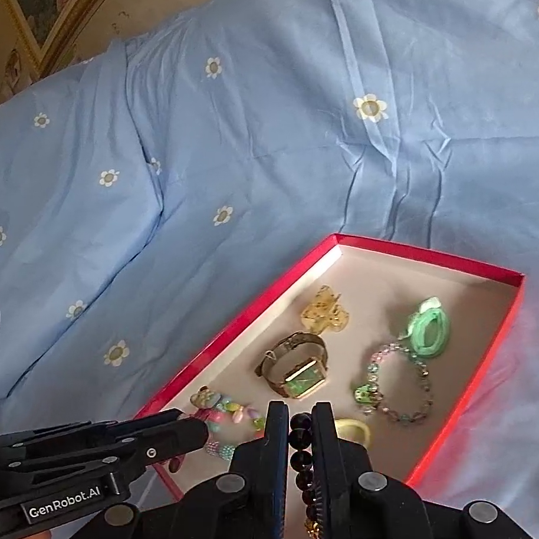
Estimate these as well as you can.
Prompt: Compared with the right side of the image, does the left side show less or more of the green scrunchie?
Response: less

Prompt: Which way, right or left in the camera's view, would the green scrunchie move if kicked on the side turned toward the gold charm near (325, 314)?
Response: right

